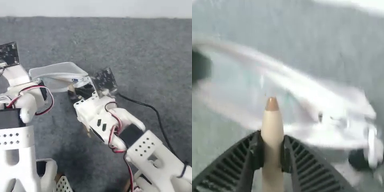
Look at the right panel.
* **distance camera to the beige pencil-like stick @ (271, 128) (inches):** 5
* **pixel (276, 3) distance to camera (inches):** 23
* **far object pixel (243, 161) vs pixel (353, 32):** pixel (353, 32)
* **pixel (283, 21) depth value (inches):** 21
